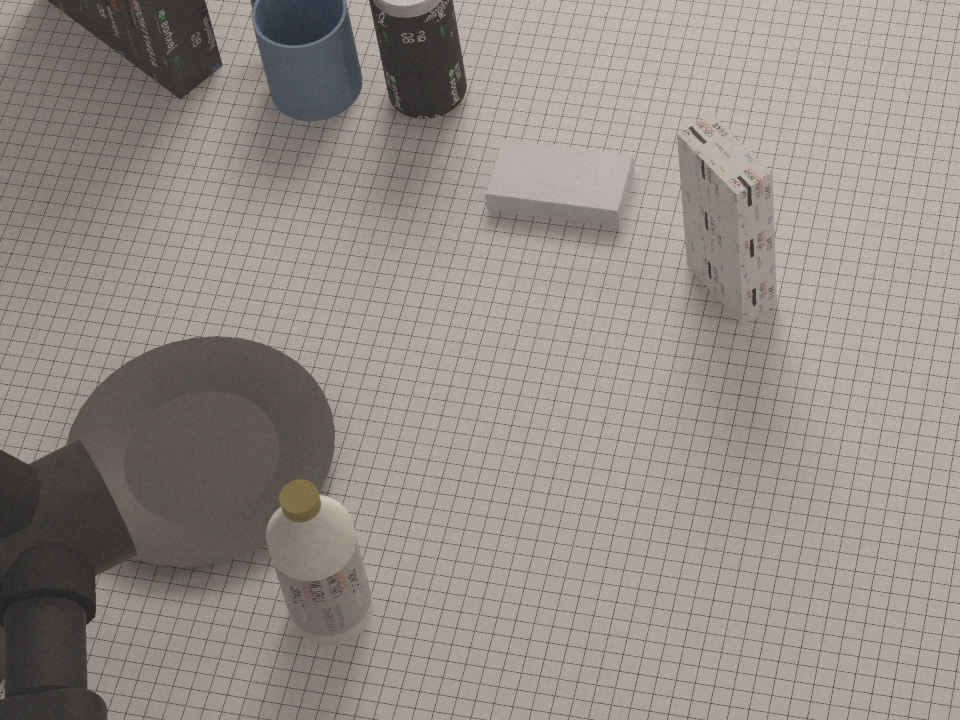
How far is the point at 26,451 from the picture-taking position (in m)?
2.39

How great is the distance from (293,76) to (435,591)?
515 millimetres

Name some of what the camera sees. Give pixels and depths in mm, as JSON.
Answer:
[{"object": "box", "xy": [728, 218], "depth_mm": 2288}, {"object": "bottle", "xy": [319, 565], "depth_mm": 2160}]

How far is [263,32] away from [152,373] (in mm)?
343

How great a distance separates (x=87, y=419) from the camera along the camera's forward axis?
2.39 metres

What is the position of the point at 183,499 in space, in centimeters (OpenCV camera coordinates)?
(-24.3, 11.5, 234.5)

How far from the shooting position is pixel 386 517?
2.32 m

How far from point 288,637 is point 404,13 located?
55.1 cm

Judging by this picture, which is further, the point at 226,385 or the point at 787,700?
the point at 226,385

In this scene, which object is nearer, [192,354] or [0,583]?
[0,583]

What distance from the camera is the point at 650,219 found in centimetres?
246.5

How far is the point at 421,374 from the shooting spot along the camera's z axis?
7.863 feet

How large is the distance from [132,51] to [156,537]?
51.8 centimetres

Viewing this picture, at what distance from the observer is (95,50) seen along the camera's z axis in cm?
264.5

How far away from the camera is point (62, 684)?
6.662 feet

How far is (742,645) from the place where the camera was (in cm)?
221.8

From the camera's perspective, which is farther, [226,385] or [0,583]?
[226,385]

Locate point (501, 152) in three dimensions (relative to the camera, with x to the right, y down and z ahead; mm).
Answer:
(19, -181, 2495)
